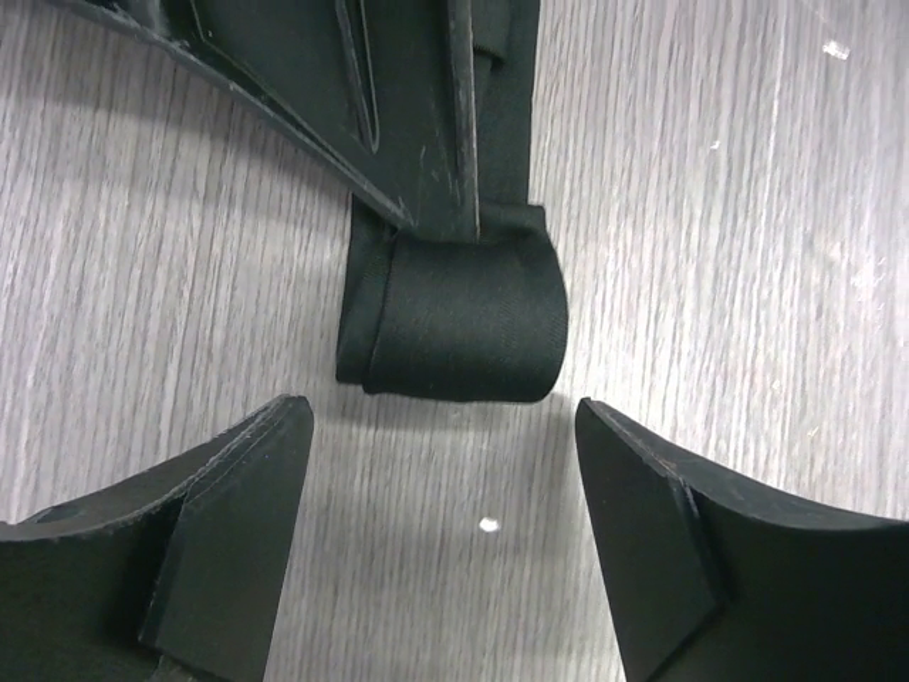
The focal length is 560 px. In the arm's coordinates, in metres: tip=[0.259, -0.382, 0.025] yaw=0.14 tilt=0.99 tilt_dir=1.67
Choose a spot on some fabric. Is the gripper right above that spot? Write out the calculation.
Fabric: pixel (459, 320)
Going straight down, the gripper lands at: (441, 412)
Error right in the picture: about 0.003 m
Error up in the picture: about 0.022 m
Picture right, in the arm's axes = (cos(yaw), sin(yaw)) = (cos(0.14), sin(0.14)) = (0.990, 0.140)
Picture up, in the arm's axes = (-sin(yaw), cos(yaw)) = (-0.140, 0.990)
Move = error right * picture right + error up * picture up = 0.003 * (0.990, 0.140) + 0.022 * (-0.140, 0.990) = (0.000, 0.022) m
New position = tip + move = (0.259, -0.382) + (0.000, 0.022) = (0.259, -0.360) m
Distance to move = sqrt(0.000^2 + 0.022^2) = 0.022 m
Lined up (within 0.02 m)? 0.022 >= 0.02, so no
